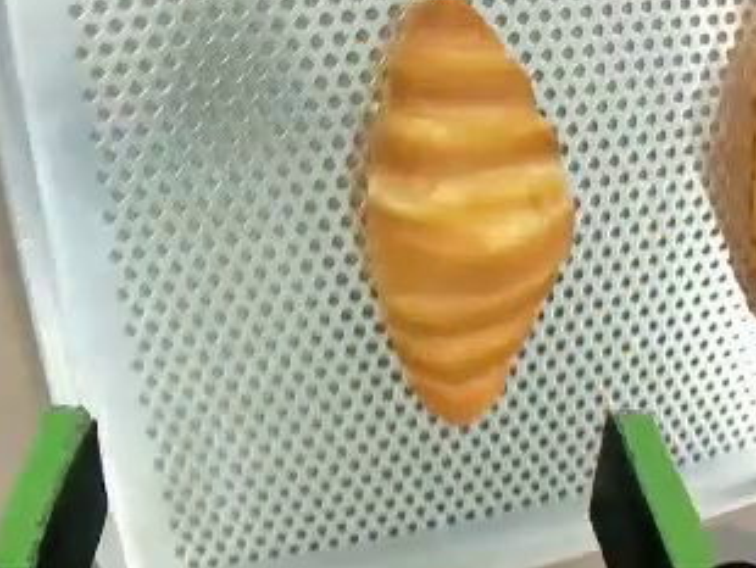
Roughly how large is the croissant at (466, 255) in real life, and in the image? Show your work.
Actual span ≈ 14.0 cm
Edges: (458, 422), (479, 16)
Apparent span = √((479 − 458)² + (422 − 16)²) = 407 px
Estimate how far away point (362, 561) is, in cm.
33.9
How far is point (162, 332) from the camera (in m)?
0.305
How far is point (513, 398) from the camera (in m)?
0.334
